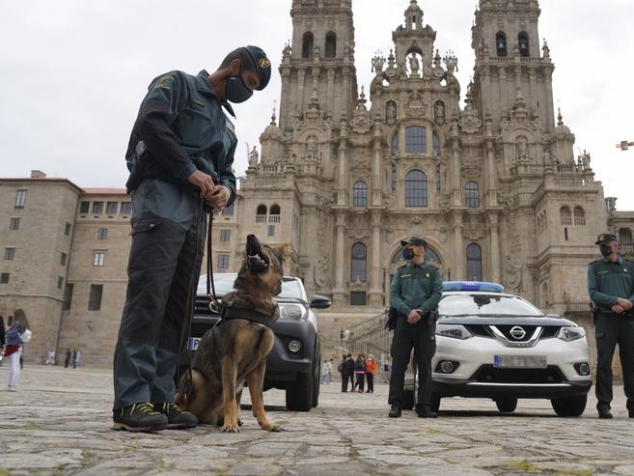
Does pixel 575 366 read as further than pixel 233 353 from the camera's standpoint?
Yes

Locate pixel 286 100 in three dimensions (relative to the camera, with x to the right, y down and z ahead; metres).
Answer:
(-2.49, -11.07, 45.26)

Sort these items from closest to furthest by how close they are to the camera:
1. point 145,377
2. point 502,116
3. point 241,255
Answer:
point 145,377 → point 241,255 → point 502,116

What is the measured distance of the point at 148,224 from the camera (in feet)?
12.7

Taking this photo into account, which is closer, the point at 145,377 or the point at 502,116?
the point at 145,377

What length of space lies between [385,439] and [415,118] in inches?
1635

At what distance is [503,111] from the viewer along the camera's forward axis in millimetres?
43837

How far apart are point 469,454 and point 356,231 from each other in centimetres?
3898

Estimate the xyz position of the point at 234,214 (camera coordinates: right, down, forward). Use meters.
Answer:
(-5.74, -1.62, 39.20)

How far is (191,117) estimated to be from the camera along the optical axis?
4.21 metres

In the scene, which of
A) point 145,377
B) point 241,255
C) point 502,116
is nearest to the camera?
point 145,377

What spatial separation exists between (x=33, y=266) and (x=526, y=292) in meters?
33.6

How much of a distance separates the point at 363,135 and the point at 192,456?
4245cm

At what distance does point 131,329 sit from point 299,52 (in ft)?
150

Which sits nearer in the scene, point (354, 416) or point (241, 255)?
point (354, 416)

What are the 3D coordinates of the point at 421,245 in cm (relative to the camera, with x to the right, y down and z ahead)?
(129, 10, 694)

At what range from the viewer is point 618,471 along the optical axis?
2.33 meters

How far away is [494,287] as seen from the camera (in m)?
10.8

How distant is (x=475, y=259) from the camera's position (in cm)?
4113

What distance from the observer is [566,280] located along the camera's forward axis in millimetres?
33992

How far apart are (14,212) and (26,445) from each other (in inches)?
1658

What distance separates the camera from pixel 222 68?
175 inches

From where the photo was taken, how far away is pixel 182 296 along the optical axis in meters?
4.16
